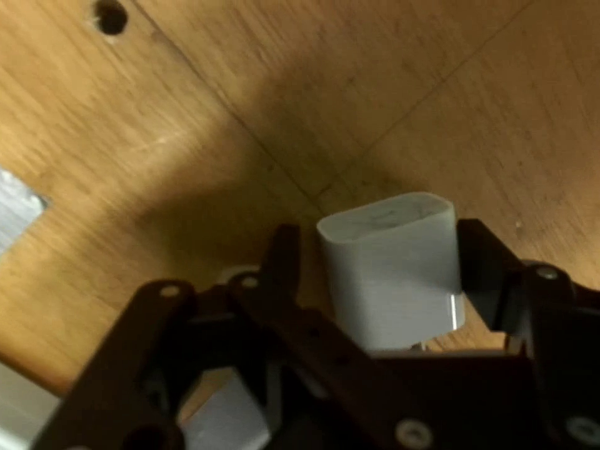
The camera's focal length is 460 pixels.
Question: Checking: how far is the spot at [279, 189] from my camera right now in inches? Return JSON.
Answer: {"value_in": 6.2}

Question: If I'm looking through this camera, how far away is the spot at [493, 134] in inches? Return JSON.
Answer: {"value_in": 6.6}

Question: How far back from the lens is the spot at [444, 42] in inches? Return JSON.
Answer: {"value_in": 6.1}

